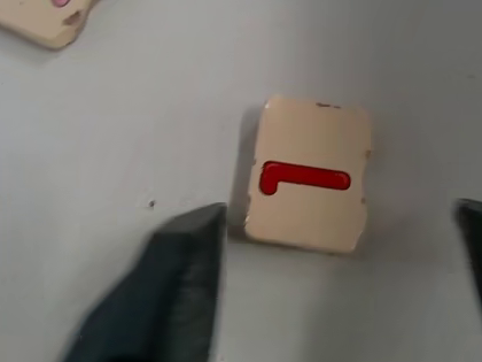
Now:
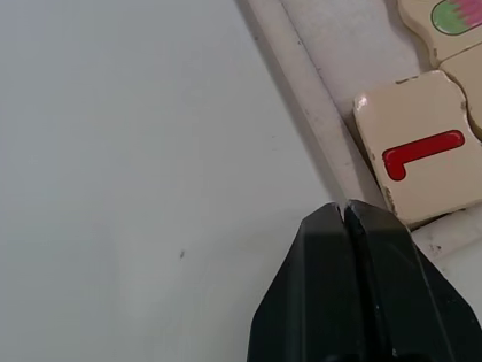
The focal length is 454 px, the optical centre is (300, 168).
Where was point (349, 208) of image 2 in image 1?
on the gripper
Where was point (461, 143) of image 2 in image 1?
moved
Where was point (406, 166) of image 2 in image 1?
moved
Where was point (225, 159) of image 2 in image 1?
out of view
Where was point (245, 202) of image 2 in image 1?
out of view
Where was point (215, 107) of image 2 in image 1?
out of view
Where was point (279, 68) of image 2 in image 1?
out of view
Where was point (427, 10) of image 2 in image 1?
out of view
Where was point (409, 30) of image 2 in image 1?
out of view
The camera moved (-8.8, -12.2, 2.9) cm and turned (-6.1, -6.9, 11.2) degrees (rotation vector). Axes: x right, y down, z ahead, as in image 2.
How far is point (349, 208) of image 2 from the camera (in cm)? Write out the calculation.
Same point in image 1: it moves with the camera, so can't triangulate
Depth by eye ≈ 9.6 cm
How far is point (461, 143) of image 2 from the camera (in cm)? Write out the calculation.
Same point in image 1: it moved, so can't triangulate
Depth by eye ≈ 11.0 cm
